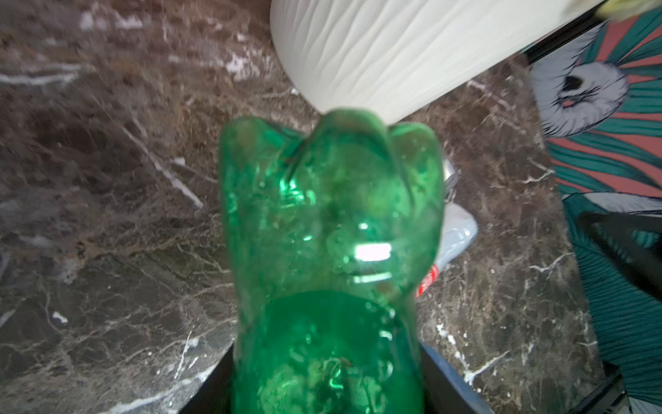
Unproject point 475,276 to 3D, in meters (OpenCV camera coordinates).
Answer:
(0.227, 0.107, 0.350)

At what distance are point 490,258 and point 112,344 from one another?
467 mm

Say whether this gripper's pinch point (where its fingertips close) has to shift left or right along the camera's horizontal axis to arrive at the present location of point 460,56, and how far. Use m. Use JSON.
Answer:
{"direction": "right", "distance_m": 0.102}

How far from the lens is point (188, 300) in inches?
7.37

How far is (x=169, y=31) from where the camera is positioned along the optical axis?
0.220m

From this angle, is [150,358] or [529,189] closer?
[150,358]

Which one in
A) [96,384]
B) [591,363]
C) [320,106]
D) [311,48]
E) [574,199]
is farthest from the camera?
[574,199]

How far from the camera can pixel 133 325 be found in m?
0.170

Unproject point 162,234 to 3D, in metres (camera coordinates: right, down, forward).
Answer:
(-0.131, 0.026, 0.188)

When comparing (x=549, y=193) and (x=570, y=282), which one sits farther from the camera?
(x=549, y=193)

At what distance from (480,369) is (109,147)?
48.0cm

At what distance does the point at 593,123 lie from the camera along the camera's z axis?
0.544 metres

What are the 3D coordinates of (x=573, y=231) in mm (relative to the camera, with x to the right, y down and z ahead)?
(607, 73, 567)

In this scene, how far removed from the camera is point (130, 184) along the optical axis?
18.5cm

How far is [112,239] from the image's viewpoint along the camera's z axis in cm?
17.4

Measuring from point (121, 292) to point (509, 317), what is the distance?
1.622 ft

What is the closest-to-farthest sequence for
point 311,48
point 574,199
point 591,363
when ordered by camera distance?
point 311,48 < point 591,363 < point 574,199

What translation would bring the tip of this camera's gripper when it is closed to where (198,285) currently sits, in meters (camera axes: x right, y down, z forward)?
(-0.103, 0.016, 0.098)

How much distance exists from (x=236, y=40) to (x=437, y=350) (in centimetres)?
29.9

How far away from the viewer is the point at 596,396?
1.432ft

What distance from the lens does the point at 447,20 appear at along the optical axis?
0.488ft

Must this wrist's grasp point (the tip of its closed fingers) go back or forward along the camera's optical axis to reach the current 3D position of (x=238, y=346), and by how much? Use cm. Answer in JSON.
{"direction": "back", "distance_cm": 2.6}

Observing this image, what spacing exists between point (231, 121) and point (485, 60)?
8.85 inches

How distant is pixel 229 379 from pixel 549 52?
930 millimetres

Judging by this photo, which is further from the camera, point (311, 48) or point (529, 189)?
point (529, 189)

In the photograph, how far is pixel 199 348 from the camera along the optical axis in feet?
0.606

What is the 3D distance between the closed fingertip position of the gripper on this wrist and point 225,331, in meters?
0.139
